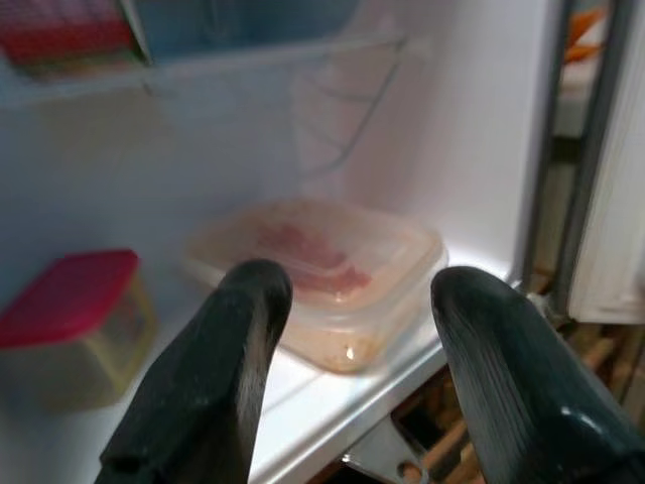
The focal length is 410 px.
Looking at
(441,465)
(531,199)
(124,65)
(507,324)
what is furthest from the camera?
(531,199)

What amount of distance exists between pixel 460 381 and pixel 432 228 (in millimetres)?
303

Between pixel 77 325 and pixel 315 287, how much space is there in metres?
0.144

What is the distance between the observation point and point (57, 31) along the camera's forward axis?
0.185 metres

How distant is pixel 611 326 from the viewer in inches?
12.57

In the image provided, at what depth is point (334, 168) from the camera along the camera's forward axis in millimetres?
443

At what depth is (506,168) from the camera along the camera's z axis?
307 millimetres

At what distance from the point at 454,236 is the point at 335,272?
0.445ft

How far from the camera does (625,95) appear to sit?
240 millimetres

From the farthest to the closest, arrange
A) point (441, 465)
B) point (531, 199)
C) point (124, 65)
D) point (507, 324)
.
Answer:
point (531, 199) > point (441, 465) > point (124, 65) > point (507, 324)

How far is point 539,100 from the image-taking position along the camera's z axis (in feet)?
0.905

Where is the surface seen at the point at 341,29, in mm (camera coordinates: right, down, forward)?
(13, -193, 369)

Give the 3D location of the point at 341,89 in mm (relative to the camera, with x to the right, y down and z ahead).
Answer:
(14, -150, 399)

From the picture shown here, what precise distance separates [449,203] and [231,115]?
0.683 ft

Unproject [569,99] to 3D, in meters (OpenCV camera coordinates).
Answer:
(0.159, -0.095, 0.267)

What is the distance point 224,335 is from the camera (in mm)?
65

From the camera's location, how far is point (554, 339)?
0.215 ft

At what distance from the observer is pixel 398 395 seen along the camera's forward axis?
0.928 feet

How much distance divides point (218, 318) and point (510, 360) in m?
0.048

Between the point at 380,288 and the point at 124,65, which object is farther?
the point at 380,288

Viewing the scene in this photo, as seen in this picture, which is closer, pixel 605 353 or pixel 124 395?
pixel 124 395

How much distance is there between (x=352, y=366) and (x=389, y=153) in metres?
0.209
